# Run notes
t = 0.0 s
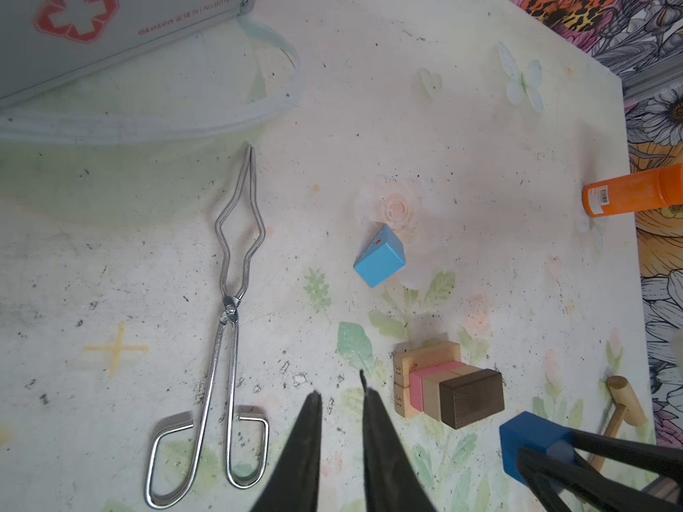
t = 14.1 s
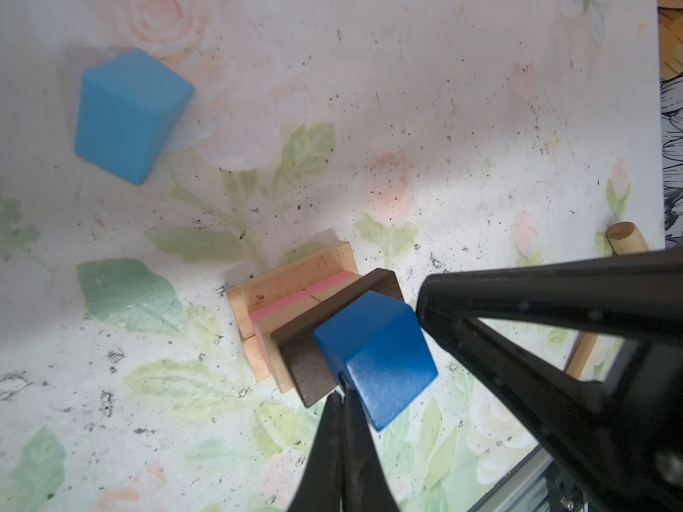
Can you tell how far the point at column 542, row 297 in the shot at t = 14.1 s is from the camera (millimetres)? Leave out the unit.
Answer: 76
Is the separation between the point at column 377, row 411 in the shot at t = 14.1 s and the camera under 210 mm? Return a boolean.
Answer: True
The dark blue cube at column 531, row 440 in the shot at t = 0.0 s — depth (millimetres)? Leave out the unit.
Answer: 180
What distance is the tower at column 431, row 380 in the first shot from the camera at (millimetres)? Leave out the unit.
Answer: 245
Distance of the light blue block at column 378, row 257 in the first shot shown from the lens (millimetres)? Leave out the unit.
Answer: 256
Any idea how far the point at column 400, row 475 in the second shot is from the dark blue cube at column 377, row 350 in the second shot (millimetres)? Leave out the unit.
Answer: 189
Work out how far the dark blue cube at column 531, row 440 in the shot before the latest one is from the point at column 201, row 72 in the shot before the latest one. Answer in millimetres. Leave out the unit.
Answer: 329
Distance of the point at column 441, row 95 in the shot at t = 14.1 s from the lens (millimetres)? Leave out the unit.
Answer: 215
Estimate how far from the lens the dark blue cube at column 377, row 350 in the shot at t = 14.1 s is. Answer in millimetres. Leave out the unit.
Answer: 94
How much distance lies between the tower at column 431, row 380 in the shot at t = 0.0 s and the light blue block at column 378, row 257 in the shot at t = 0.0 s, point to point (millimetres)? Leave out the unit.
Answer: 107
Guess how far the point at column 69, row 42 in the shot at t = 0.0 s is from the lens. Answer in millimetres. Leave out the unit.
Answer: 158
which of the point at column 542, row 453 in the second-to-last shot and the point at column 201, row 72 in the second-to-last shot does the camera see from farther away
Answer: point at column 201, row 72 in the second-to-last shot
